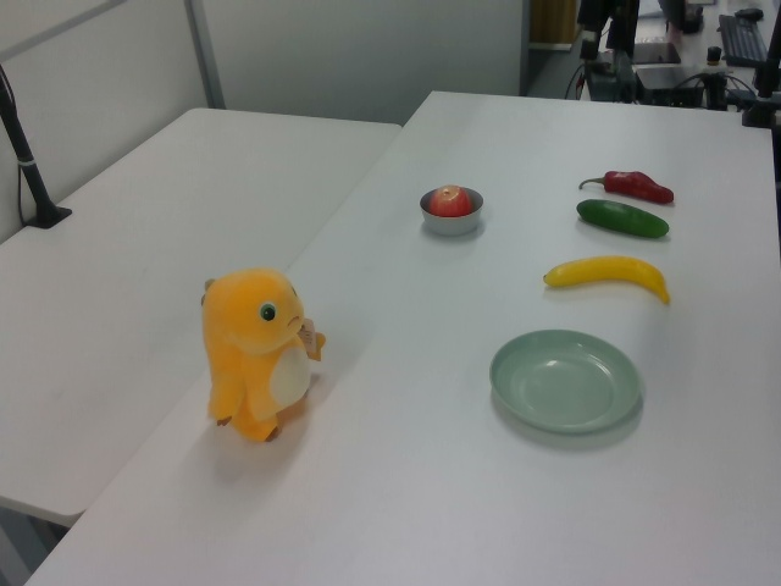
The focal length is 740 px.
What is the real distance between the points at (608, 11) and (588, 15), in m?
0.03
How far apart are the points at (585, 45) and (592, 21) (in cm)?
4.0
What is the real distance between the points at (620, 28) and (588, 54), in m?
0.10
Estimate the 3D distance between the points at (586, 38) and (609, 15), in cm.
4.0
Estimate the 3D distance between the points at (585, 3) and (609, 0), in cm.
4.5
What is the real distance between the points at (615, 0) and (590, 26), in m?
0.05
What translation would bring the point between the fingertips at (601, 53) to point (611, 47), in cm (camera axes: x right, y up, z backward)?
2.4, 1.9, -3.1
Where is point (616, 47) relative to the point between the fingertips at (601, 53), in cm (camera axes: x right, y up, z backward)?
3.0, 1.7, -2.7
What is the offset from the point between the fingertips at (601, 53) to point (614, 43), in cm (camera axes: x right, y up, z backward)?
2.7, 2.2, -2.7
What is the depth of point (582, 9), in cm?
94.9
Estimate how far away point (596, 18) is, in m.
0.94
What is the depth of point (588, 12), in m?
0.97
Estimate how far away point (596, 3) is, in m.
0.94
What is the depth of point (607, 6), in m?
0.96
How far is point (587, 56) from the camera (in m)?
0.99
